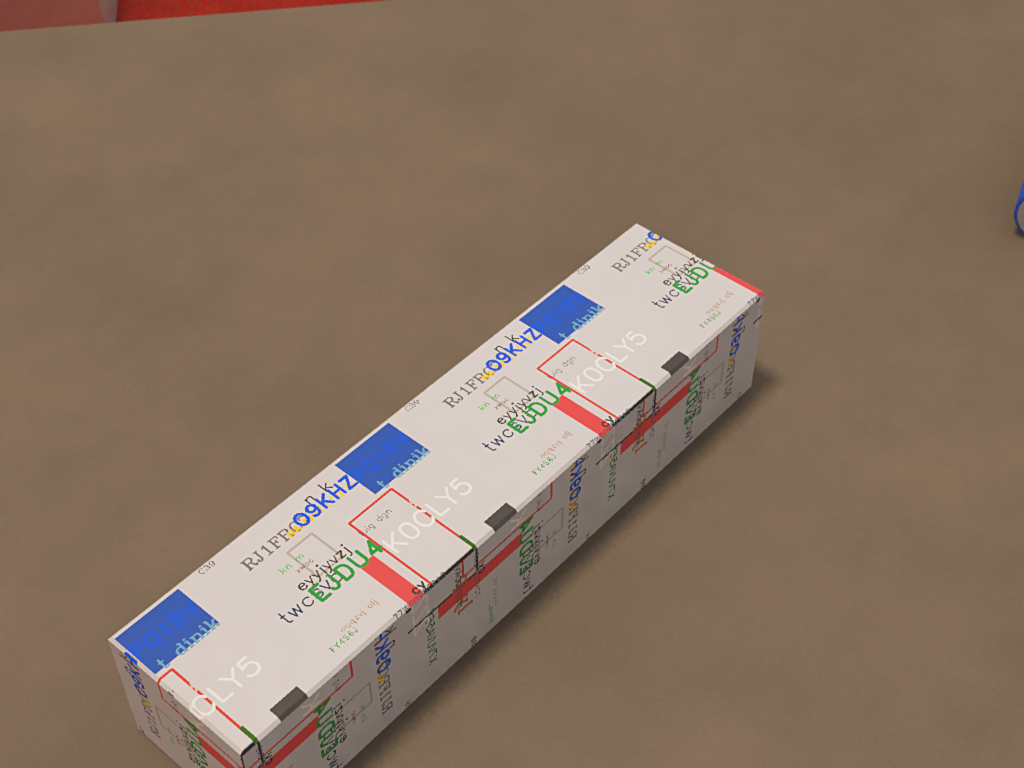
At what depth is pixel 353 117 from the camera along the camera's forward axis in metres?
0.533

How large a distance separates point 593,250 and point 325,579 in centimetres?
17.4

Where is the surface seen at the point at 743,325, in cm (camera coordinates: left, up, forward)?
(-6.2, 1.6, 41.5)

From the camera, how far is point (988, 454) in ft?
1.391

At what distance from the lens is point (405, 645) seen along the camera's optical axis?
1.154 ft

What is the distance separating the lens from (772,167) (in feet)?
1.681

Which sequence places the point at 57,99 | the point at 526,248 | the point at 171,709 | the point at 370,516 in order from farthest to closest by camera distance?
the point at 57,99 > the point at 526,248 > the point at 370,516 > the point at 171,709

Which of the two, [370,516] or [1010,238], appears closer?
[370,516]

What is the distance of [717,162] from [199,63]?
0.625 ft

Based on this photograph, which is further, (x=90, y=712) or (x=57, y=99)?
(x=57, y=99)

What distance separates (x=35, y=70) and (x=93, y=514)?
21.4 cm

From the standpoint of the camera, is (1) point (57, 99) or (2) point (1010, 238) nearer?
(2) point (1010, 238)

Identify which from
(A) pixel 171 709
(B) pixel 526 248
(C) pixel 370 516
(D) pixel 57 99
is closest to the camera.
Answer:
(A) pixel 171 709

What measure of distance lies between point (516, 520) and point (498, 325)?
0.108 m

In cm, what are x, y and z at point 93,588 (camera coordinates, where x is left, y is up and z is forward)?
(10.7, -5.2, 39.4)

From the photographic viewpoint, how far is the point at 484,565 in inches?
14.30

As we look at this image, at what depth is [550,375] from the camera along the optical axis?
393 millimetres

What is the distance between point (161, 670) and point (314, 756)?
40 millimetres

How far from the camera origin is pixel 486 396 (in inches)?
15.28

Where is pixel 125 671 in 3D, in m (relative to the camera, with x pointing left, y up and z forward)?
(0.086, -0.064, 0.344)

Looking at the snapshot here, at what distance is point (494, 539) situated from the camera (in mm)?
361

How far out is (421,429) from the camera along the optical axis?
0.380 metres

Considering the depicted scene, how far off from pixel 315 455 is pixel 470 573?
8.3 cm
